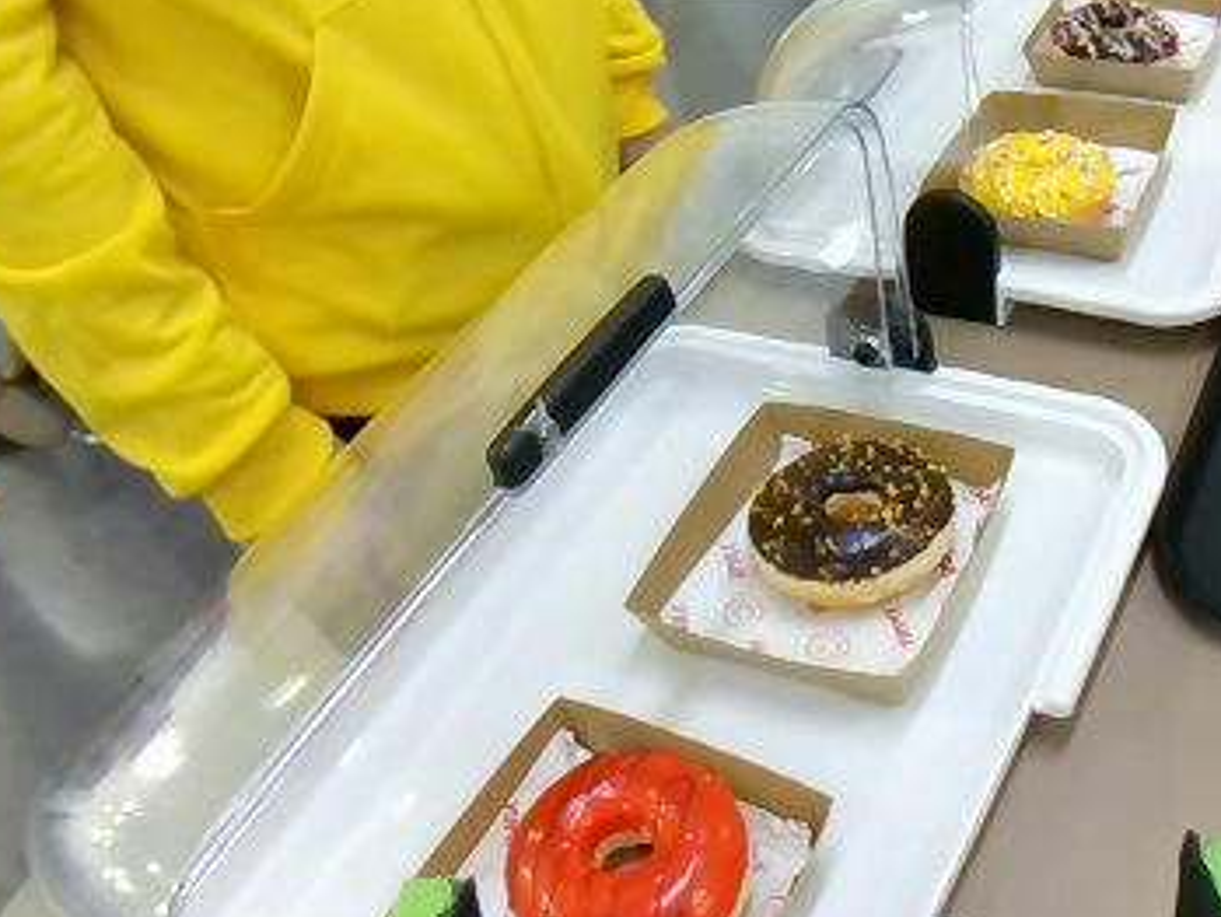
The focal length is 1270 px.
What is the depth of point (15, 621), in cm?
214.2
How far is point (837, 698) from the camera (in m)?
0.524
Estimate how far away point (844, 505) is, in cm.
56.5
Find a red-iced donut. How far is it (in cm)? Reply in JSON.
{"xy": [631, 855], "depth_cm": 47.0}
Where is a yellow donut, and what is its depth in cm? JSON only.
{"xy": [1033, 173], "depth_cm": 72.7}
